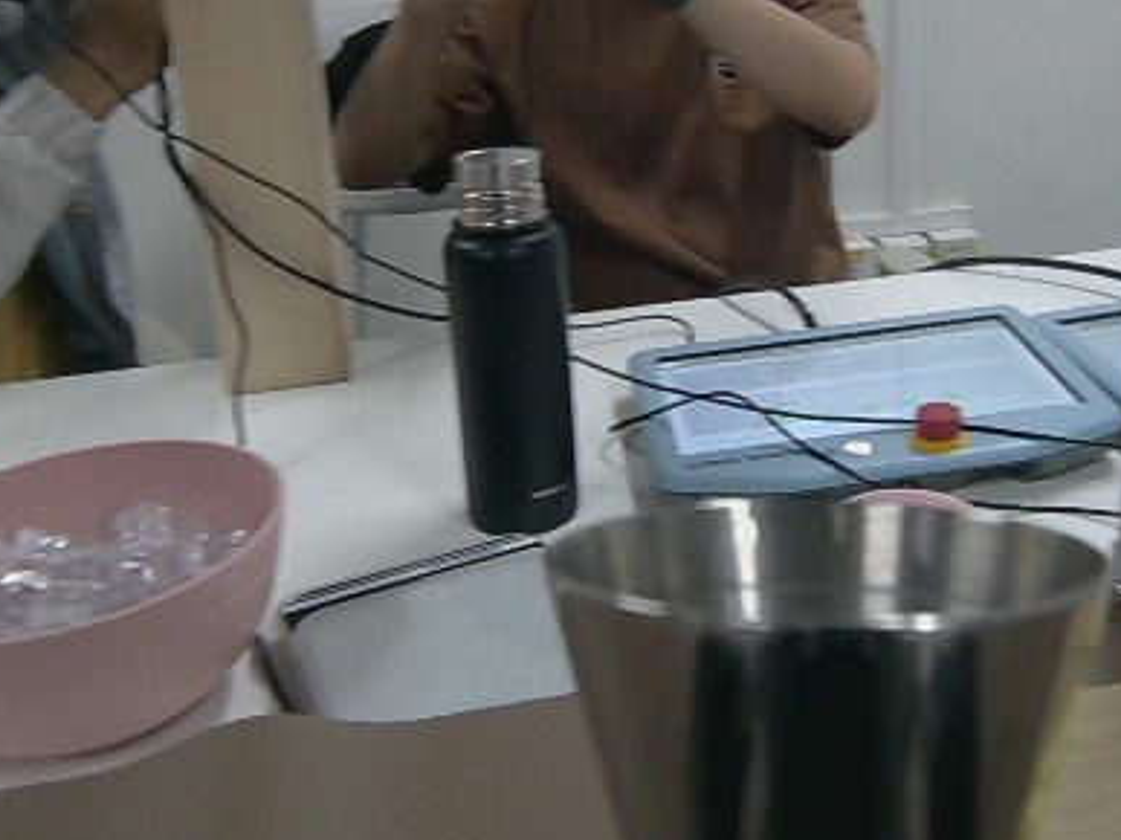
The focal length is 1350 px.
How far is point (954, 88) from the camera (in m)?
2.514
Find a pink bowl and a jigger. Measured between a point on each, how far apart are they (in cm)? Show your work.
Pink bowl: at (88, 687), depth ≈ 57.4 cm
Jigger: at (826, 687), depth ≈ 16.0 cm
Gap across the image ≈ 29.9 cm
Depth gap = 57.4 − 16.0 = 41.4 cm
Distance = √(gap across the image² + depth gap²) = √(29.9² + 41.4²) = 51.1 cm
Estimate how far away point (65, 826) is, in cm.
43.1
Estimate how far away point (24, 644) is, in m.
0.548
